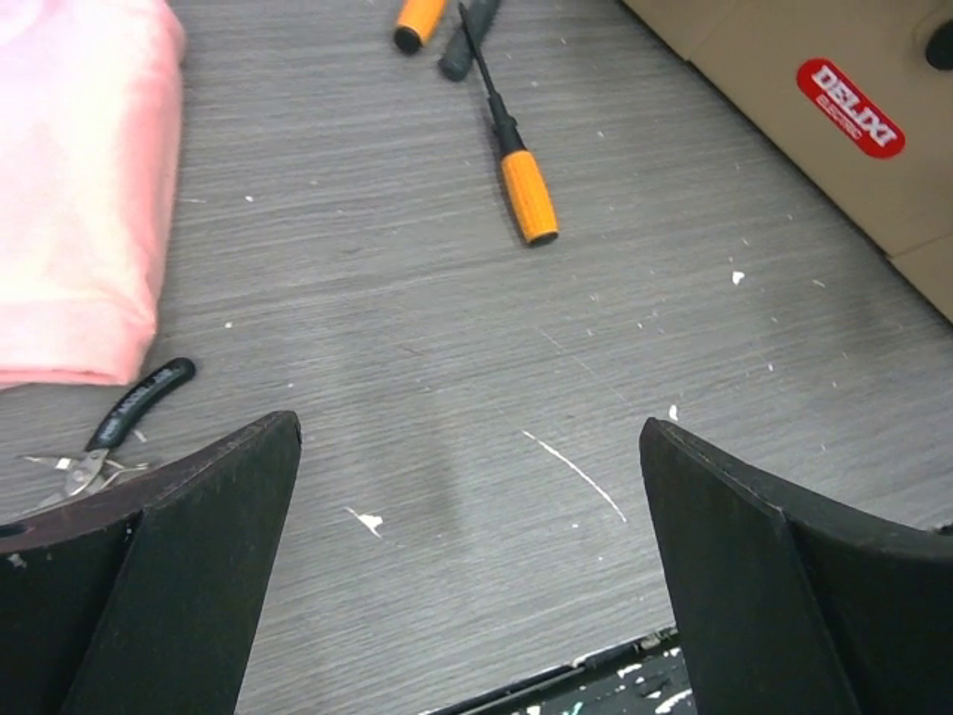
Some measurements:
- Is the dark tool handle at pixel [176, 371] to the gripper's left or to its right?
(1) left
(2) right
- 1
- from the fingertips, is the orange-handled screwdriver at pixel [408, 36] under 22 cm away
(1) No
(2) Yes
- 1
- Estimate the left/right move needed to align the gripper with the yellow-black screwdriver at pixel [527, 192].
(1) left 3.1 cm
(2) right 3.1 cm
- 2
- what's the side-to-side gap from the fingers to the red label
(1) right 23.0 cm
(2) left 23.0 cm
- 1
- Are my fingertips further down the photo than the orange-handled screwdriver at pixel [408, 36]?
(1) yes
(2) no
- 1
